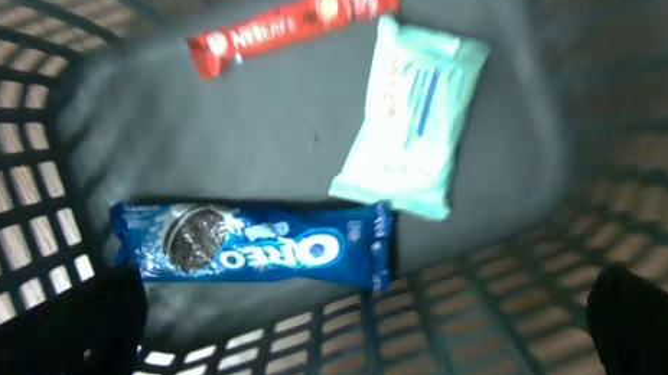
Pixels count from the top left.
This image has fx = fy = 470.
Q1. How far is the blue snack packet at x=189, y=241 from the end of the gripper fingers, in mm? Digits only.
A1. 271

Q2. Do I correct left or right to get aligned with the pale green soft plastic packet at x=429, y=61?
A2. right

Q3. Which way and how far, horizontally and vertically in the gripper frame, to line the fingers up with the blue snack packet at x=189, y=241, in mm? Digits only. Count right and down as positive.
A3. -123, 148

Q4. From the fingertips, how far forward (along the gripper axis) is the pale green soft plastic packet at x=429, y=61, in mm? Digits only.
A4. 241

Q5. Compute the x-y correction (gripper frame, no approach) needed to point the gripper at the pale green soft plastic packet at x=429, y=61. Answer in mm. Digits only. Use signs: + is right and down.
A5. 45, 31

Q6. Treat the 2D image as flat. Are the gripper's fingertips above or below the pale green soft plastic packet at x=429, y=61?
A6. below

